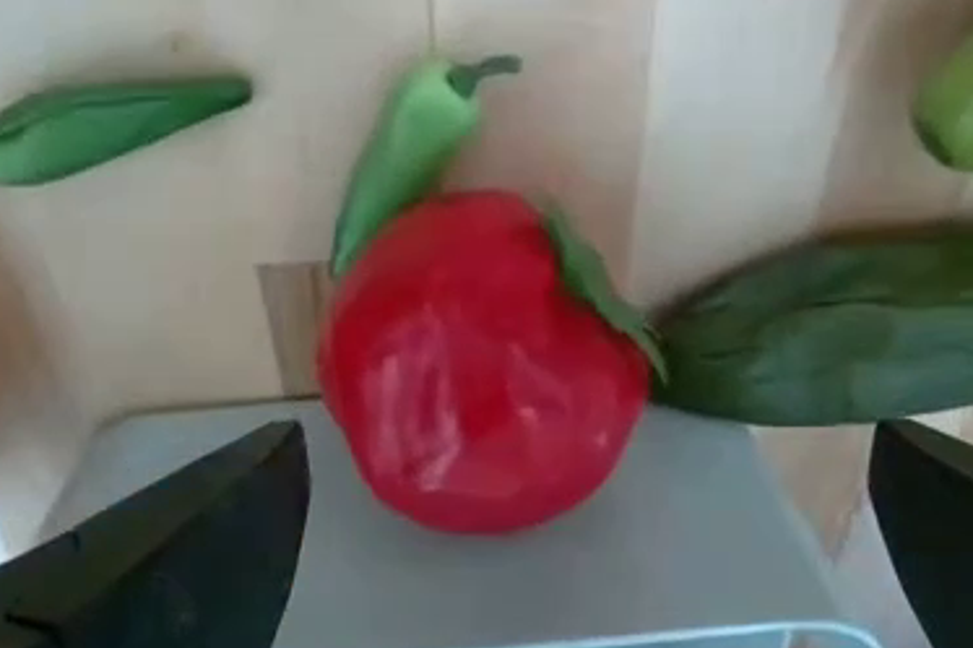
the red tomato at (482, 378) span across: 4.9 cm
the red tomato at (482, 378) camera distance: 14.4 cm
